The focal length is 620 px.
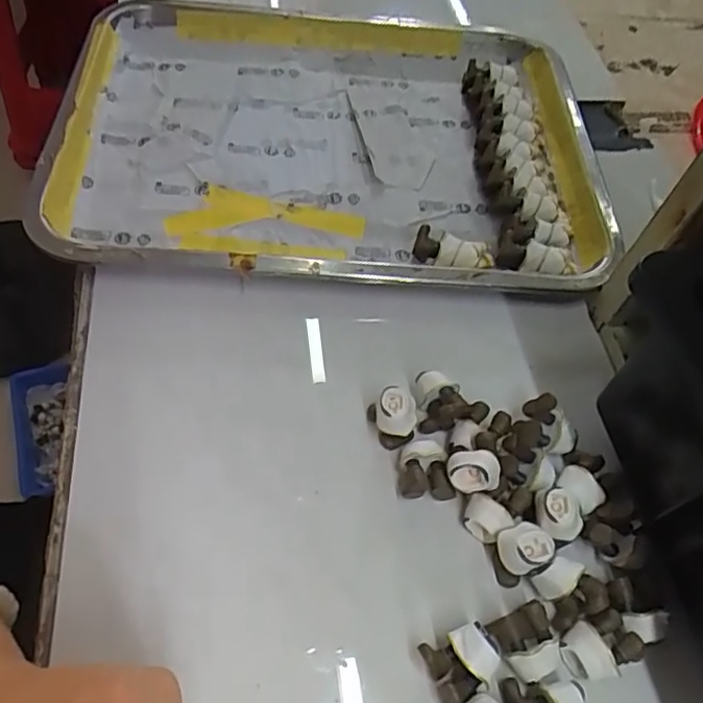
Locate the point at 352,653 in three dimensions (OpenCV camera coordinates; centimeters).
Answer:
(0.0, 12.5, 25.6)

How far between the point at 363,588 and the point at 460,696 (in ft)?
0.181

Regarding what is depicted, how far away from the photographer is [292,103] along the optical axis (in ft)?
1.449

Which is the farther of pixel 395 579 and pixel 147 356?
pixel 147 356

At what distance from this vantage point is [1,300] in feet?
4.129

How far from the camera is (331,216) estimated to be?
1.265 feet

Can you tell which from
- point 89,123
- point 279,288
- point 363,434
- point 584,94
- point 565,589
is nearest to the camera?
point 565,589

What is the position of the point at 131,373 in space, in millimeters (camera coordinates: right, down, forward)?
(-118, 12, 324)

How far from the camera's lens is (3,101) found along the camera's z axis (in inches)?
55.93

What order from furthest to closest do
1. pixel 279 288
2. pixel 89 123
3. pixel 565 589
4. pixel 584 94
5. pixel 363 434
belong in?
pixel 584 94 > pixel 89 123 > pixel 279 288 > pixel 363 434 > pixel 565 589

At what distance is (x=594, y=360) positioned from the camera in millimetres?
359

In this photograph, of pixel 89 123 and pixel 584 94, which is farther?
pixel 584 94

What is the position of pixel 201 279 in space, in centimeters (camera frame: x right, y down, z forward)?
(-8.5, -4.1, 34.4)

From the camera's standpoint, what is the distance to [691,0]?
64.1 centimetres

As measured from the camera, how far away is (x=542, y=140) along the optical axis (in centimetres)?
44.8

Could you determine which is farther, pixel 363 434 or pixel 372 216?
pixel 372 216

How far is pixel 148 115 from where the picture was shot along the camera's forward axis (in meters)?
0.412

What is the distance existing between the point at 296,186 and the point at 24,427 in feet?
3.029

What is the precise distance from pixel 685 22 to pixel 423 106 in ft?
1.070

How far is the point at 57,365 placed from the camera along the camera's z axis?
1122 mm

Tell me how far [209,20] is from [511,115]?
0.235 meters

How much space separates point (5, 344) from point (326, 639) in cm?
123.1

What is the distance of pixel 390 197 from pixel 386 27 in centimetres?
17.9
